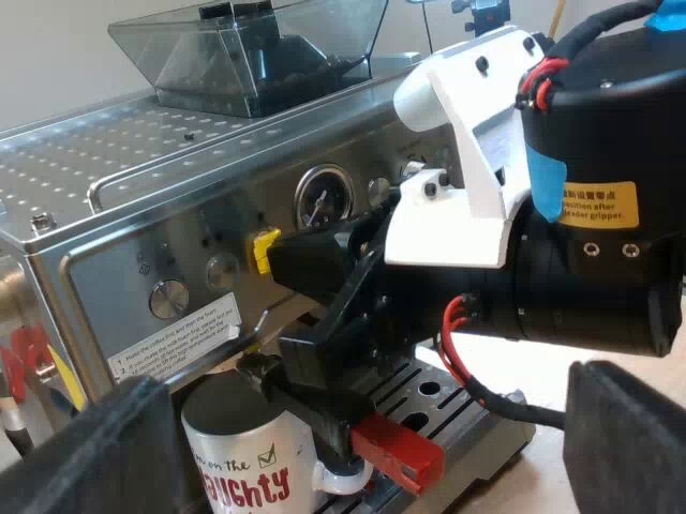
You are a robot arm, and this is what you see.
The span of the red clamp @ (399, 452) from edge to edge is 2.4 centimetres.
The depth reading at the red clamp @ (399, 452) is 30.7 centimetres.
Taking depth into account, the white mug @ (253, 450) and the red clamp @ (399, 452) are 13.4 centimetres apart.
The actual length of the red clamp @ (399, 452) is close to 4.8 centimetres.
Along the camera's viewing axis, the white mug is 40.9 centimetres out.
